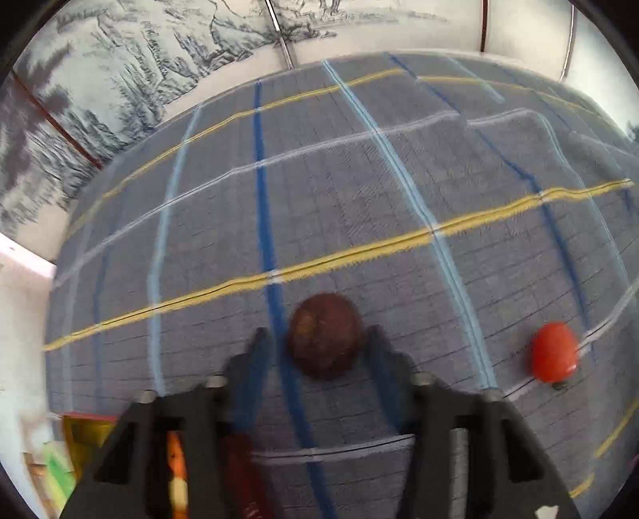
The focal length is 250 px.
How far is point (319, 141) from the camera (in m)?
0.193
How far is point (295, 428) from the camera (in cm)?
11.4
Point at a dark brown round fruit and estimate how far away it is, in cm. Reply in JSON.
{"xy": [324, 334], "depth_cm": 10.4}
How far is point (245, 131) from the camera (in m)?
0.225
